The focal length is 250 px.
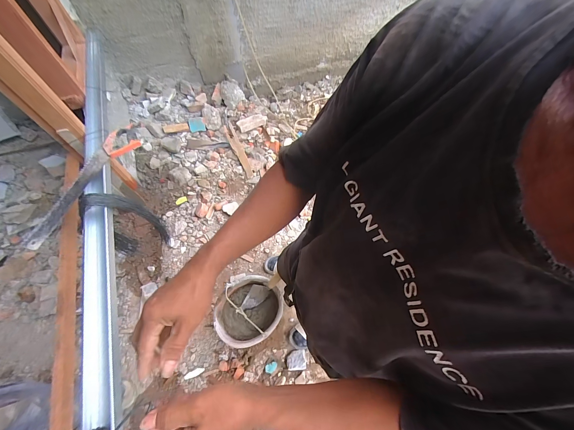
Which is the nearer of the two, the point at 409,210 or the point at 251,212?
the point at 409,210

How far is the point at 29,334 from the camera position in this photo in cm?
109.7

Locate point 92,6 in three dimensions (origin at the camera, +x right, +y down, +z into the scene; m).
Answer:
(-1.096, -1.181, 1.385)

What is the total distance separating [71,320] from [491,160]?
103.9 centimetres

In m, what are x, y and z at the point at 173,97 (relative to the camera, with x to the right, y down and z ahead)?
(-0.830, -0.859, 1.788)

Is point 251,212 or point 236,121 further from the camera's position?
point 236,121

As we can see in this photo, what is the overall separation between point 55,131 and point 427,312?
130.7 cm

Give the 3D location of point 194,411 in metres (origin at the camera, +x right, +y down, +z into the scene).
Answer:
(-0.101, 0.214, 0.267)

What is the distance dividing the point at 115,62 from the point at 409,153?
6.833ft

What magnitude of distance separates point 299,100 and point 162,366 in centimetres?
211.3

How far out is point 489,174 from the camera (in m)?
0.154

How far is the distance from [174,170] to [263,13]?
1.218 m

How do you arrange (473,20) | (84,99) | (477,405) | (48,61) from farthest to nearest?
(84,99) > (48,61) > (477,405) > (473,20)

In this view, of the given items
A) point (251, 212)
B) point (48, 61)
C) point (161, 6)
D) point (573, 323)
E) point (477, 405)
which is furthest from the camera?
point (161, 6)

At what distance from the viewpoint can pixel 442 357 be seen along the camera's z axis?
0.655 ft

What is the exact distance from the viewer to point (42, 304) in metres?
1.127

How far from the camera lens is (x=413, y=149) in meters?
0.193

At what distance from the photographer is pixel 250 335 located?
99.9 cm

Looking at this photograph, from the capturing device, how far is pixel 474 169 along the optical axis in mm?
161

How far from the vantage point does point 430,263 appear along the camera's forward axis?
0.641ft

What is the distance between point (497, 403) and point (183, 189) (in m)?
1.503

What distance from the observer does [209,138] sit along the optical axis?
166.0 cm
